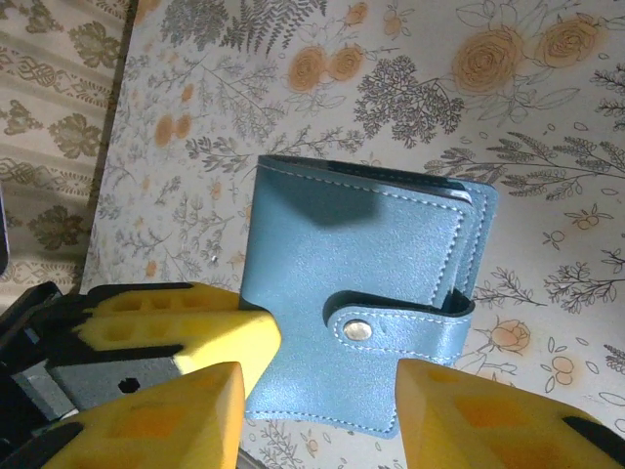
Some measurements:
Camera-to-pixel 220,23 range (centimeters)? It's roughly 40.5 cm from the lens.
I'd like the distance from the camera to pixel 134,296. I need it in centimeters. 14.8 cm or so.
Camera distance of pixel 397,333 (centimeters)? About 12.6 cm from the camera.
